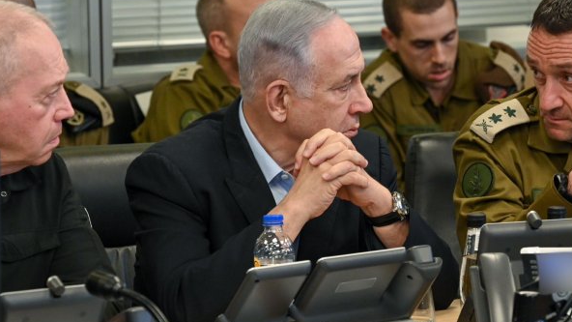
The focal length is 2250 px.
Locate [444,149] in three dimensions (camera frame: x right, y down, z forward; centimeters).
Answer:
(42, -3, 587)

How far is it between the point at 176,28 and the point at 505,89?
59.5 inches

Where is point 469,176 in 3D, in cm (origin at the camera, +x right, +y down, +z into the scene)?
(44, 4, 542)

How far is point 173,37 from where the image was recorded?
31.1ft

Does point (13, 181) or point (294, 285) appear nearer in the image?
point (294, 285)

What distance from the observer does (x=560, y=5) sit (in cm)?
533

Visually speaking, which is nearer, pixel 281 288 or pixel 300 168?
pixel 281 288

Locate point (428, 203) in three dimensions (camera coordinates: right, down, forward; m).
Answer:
(0.37, 0.11, 5.83)

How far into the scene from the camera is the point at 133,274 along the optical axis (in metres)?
5.36

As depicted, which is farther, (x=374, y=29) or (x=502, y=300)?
(x=374, y=29)

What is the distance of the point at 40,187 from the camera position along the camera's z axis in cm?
466

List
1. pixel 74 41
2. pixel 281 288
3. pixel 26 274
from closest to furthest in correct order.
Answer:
pixel 281 288 < pixel 26 274 < pixel 74 41

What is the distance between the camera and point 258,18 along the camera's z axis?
4.98m

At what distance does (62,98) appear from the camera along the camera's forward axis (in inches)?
176

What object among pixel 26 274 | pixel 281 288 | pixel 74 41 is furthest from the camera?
pixel 74 41

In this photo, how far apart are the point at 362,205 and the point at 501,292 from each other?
3.27ft

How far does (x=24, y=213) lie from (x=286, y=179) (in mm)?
686

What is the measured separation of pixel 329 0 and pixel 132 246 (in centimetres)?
460

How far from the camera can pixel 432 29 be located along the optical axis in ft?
27.8

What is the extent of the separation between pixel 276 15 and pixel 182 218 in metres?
0.53

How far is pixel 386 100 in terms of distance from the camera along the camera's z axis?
8.53 m

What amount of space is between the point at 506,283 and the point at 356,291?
0.88 feet

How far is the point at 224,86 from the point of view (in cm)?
859
